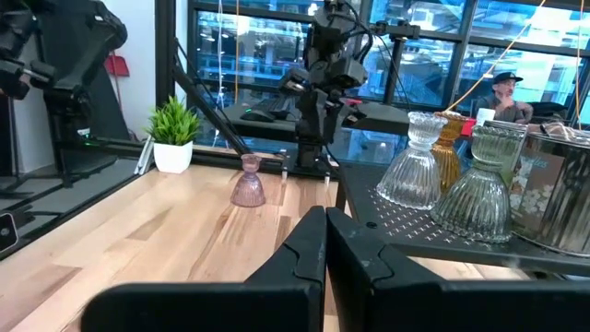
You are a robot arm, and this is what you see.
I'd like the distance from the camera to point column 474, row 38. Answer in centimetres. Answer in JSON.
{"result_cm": 278.2}
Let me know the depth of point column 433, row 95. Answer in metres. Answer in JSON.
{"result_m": 2.946}
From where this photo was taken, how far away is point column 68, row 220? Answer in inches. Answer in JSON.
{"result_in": 17.5}
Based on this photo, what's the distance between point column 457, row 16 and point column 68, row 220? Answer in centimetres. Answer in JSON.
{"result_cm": 327.9}
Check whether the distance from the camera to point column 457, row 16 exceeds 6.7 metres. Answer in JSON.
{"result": false}
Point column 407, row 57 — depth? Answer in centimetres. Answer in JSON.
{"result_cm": 288.9}
